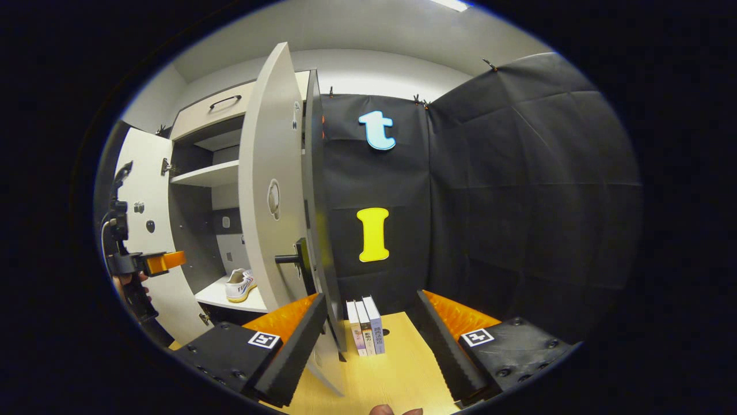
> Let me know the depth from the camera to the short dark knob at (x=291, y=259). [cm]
Around 18.2 centimetres
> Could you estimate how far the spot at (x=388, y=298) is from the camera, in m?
Around 1.103 metres
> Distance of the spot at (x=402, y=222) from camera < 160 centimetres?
Yes
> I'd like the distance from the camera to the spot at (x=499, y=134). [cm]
Around 57.5 centimetres
